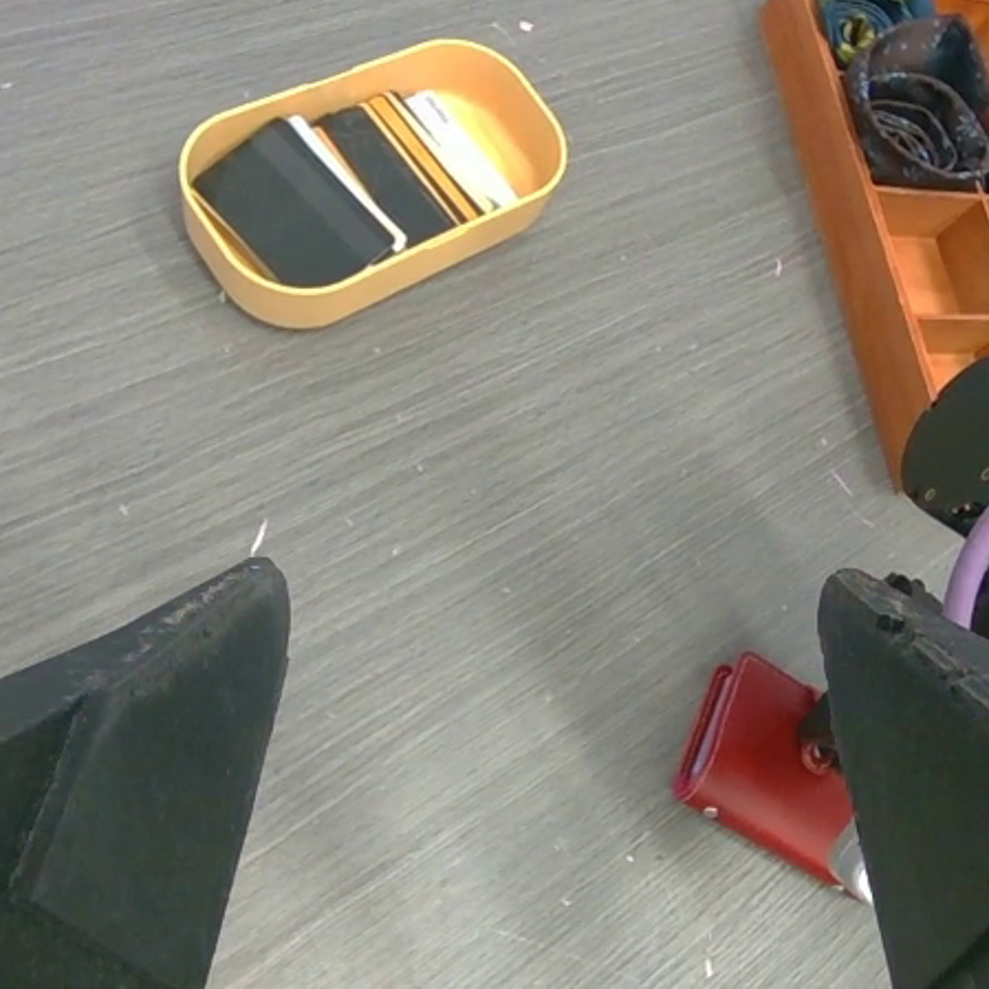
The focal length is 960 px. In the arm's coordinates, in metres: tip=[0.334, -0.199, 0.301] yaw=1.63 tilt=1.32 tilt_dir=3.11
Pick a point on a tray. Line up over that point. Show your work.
Tray: pixel (446, 64)
Spot straight below the gripper: (342, 779)
Offset right in the picture ≈ 0.015 m
Offset up in the picture ≈ 0.357 m
Picture right, in the arm's axes = (cos(yaw), sin(yaw)) = (cos(1.63), sin(1.63)) = (-0.059, 0.998)
Picture up, in the arm's axes = (-sin(yaw), cos(yaw)) = (-0.998, -0.059)
Move = offset right × picture right + offset up × picture up = 0.015 × (-0.059, 0.998) + 0.357 × (-0.998, -0.059) = (-0.357, -0.006) m
New position = tip + move = (0.334, -0.199) + (-0.357, -0.006) = (-0.023, -0.205) m
Distance to move = √((-0.357)² + (-0.006)²) = 0.357 m
Lined up before moving (within 0.02 m)? 0.357 ≥ 0.02, so no
